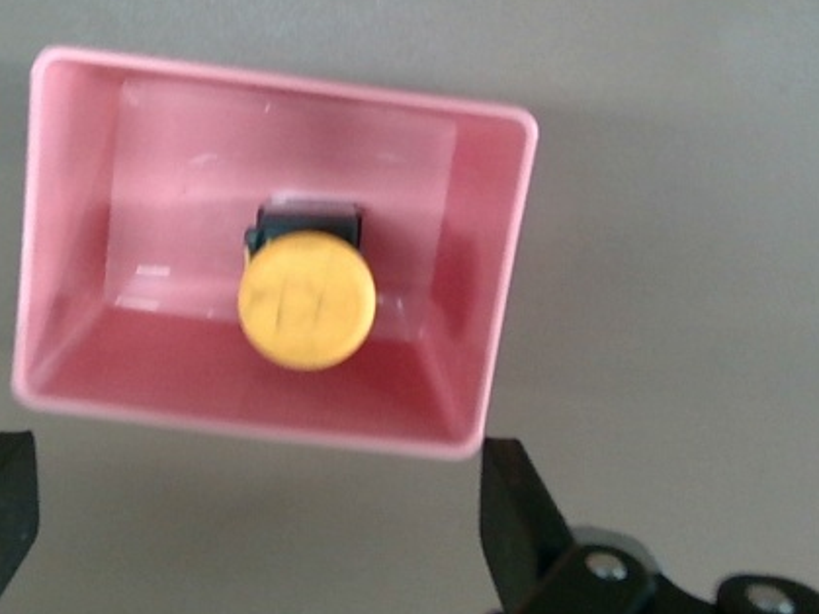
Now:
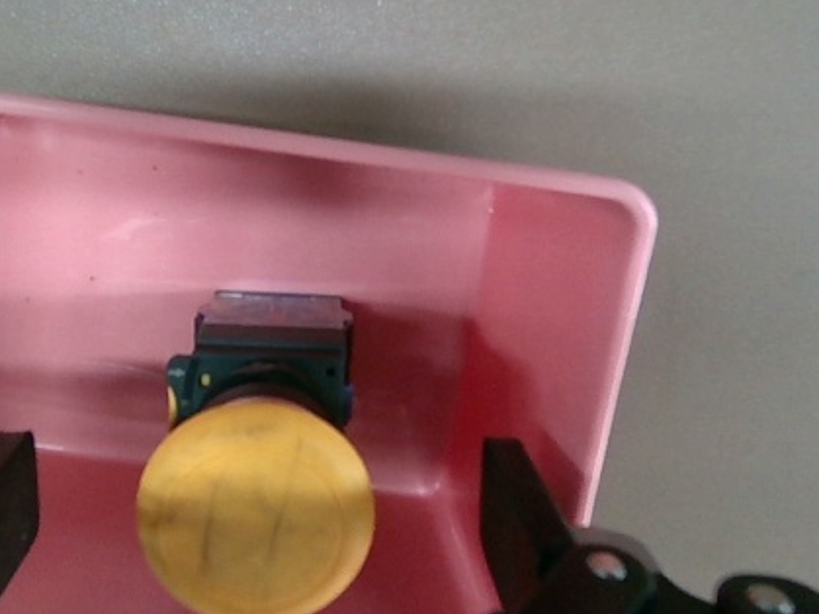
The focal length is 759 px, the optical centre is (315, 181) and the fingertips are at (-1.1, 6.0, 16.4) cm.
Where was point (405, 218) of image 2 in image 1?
[395, 146]
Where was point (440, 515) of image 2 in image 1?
[421, 350]
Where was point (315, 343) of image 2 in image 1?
[338, 219]
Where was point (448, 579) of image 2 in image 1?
[426, 380]
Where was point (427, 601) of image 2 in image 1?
[411, 392]
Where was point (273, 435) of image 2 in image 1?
[317, 251]
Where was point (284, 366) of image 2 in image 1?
[320, 227]
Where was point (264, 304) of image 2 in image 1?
[303, 202]
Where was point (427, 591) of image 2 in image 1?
[411, 385]
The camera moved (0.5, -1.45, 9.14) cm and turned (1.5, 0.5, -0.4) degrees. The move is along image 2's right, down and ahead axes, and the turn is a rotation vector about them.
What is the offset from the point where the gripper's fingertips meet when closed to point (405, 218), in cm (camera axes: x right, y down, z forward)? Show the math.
Match in image 1: (395, 146)
Lens distortion: small
Without the rotation = (395, 146) rotated by (-1.5, -0.5, 0.4) degrees = (388, 166)
Disparity in y = 166 - 218 = -52 px
Pixels from centre = 166 - 181 = -15 px
Depth = (focal length * move down - pixels from centre * move ahead) / disparity = (759 * (-1.45) - (-15) * 9.14) / (-52) = (-1100.55 - (-137.1)) / (-52) = -963.45 / (-52) = 18.5 cm
Right of the camera = (x - centre x) * depth / focal length = (405 - 315) * 18.5 / 759 = 2.2 cm
Down from the camera = (y - centre y) * depth / focal length = (218 - 181) * 18.5 / 759 = 0.9 cm
From the fingertips = (right, down, depth) - fingertips = (2.2, 0.9, 18.5) - (-1.1, 6.0, 16.4) = (3.3, -5.1, 2.1) cm
Between the fingers? no
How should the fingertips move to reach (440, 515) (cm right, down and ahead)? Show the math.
Match in image 1: (421, 350)
Lens distortion: small
Without the rotation = (421, 350) rotated by (-1.5, -0.5, 0.4) degrees = (414, 371)
Disparity in y = 371 - 515 = -144 px
Pixels from centre = 371 - 181 = 190 px
Depth = (focal length * move down - pixels from centre * move ahead) / disparity = (759 * (-1.45) - 190 * 9.14) / (-144) = (-1100.55 - 1736.6) / (-144) = -2837.15 / (-144) = 19.7 cm
Right of the camera = (x - centre x) * depth / focal length = (440 - 315) * 19.7 / 759 = 3.2 cm
Down from the camera = (y - centre y) * depth / focal length = (515 - 181) * 19.7 / 759 = 8.7 cm
From the fingertips = (right, down, depth) - fingertips = (3.2, 8.7, 19.7) - (-1.1, 6.0, 16.4) = (4.3, 2.7, 3.3) cm
Between the fingers? no
